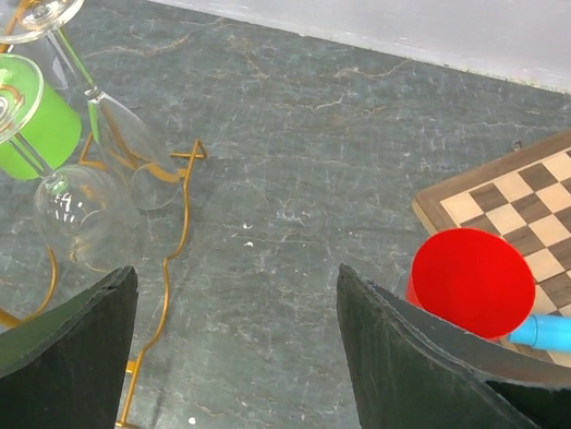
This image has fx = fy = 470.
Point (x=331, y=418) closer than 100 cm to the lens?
yes
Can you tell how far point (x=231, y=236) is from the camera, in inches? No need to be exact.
22 in
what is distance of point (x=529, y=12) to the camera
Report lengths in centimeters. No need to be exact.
59 cm
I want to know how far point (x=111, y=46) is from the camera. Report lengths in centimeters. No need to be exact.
75 cm
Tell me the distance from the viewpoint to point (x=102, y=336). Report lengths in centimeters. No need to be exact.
11 cm
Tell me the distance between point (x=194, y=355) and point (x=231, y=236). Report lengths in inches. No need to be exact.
6 in
